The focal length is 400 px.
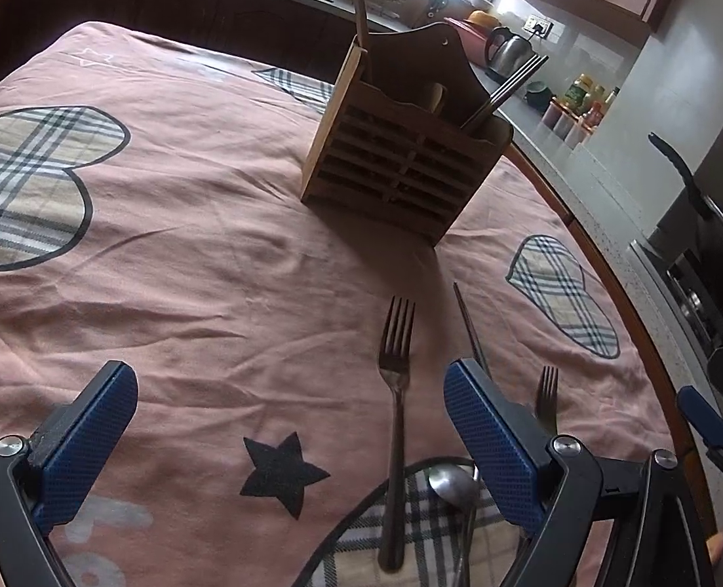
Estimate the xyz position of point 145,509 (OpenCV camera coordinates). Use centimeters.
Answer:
(-8.5, 9.5, 13.6)

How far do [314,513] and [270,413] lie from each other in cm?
5.7

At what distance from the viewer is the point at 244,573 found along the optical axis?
141 millimetres

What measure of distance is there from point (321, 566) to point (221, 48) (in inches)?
54.79

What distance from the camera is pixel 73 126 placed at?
25.4 centimetres

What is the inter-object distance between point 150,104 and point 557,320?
48.0cm

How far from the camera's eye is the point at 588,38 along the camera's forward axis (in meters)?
1.153

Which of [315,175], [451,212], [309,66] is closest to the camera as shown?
[315,175]

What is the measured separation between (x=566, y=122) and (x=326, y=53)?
2.703 feet

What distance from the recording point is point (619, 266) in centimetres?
54.5

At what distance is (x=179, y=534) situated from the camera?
0.450ft

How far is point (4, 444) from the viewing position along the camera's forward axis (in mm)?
56

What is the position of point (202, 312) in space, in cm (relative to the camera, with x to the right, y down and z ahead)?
(-8.8, 1.2, 21.4)

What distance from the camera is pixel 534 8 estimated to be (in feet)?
4.647

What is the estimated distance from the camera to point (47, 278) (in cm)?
17.1

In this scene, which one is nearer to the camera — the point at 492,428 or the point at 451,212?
the point at 492,428

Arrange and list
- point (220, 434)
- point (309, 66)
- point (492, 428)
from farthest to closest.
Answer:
point (309, 66)
point (220, 434)
point (492, 428)

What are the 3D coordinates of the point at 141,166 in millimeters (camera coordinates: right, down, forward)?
(-166, -96, 265)

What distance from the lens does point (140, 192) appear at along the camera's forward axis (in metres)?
0.245

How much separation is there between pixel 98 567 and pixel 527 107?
5.053 ft

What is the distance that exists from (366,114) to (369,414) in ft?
0.693

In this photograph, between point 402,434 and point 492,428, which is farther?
point 402,434

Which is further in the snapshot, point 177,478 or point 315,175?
point 315,175
